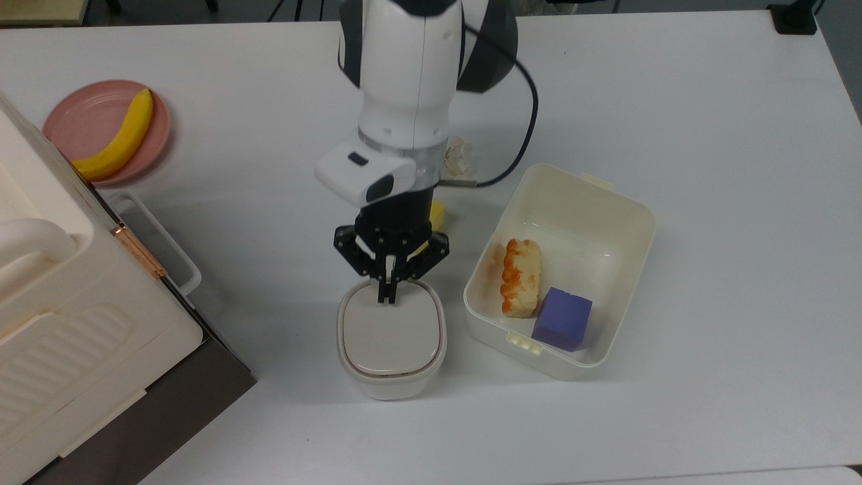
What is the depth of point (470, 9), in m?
0.581
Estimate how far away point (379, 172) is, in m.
0.541
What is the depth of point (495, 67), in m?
0.600
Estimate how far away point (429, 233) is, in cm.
65.1
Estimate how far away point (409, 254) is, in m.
0.667
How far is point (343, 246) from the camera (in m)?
0.656
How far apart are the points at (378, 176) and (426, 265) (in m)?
0.167
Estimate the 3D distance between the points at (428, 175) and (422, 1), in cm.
15.8
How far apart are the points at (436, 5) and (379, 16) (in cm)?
4.7
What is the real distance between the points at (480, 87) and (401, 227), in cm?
17.2
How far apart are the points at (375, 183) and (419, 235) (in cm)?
12.7
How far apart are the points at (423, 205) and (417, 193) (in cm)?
1.7
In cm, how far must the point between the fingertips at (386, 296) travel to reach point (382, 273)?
5.0
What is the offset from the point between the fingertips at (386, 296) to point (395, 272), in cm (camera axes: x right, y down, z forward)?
1.3, -3.1, -4.1
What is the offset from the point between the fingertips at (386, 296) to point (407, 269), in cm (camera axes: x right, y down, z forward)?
2.6, -3.5, -3.5
